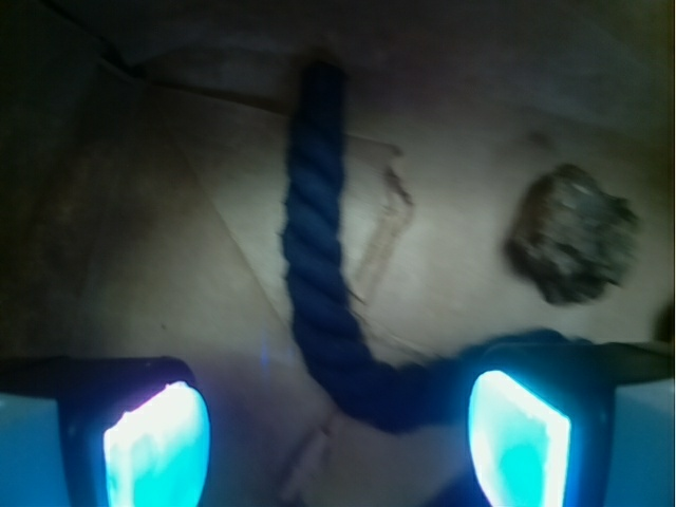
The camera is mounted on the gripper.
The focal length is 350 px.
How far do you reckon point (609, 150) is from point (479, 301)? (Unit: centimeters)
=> 6.5
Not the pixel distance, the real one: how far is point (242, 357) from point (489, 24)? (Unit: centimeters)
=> 11.8
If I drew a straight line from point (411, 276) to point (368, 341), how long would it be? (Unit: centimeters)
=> 2.5
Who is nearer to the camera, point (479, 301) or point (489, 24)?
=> point (489, 24)
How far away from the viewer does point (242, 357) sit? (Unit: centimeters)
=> 10.8
